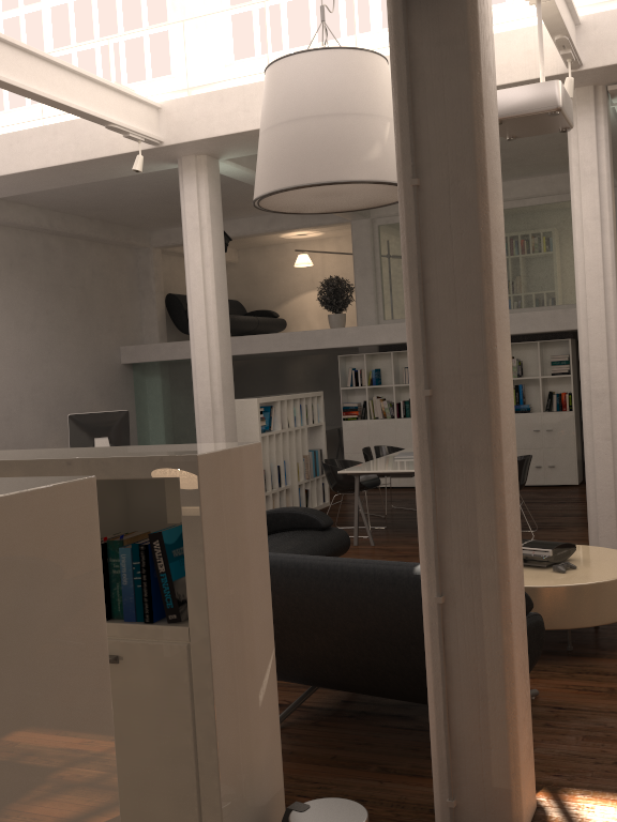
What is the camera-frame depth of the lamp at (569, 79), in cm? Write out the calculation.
Edges: (569, 59), (569, 96)
True size across the view ≈ 35.3 cm
Size in pixels = 96 − 59 = 37 px
Focal length ≈ 950 px
Depth = focal length × true size / size in pixels = 950 × 35.3 / 37 = 906.4 cm
